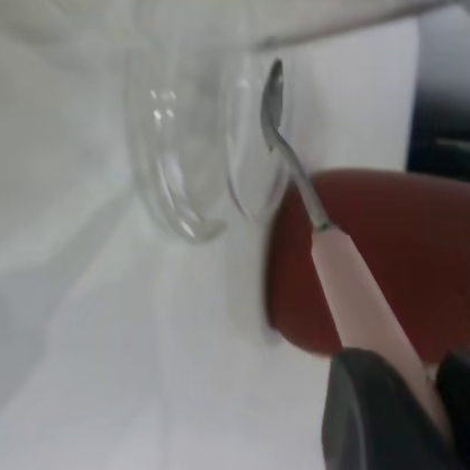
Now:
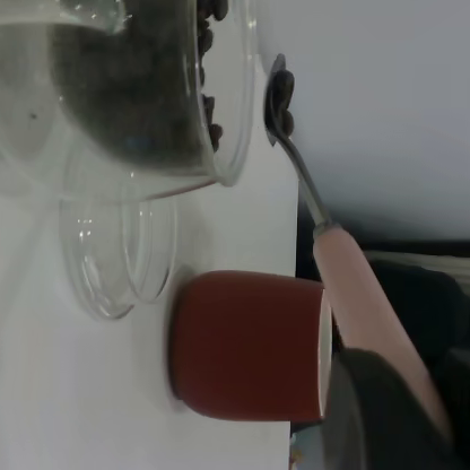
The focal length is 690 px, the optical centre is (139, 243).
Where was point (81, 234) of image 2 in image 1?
[158, 115]
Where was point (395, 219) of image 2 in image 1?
out of view
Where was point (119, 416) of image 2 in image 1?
[204, 368]
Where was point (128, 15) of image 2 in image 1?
out of view
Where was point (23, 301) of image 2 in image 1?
[63, 224]
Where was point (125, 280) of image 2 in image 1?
[219, 183]
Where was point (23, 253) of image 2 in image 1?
[63, 147]
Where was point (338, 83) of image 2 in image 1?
out of view
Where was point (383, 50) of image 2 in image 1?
out of view
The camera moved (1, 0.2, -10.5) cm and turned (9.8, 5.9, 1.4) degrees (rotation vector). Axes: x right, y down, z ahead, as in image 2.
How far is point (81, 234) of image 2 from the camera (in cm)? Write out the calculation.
In image 1: (158, 115)
Lens distortion: small
With the camera's turn undone = (158, 115) rotated by (-9.8, -5.9, -1.4) degrees = (85, 235)
Shift in x = 85 - 81 = 4 px, too small to triangulate
Depth ≈ 30.9 cm
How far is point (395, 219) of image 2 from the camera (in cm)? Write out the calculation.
In image 1: out of view, so can't triangulate
Depth ≈ 115.6 cm
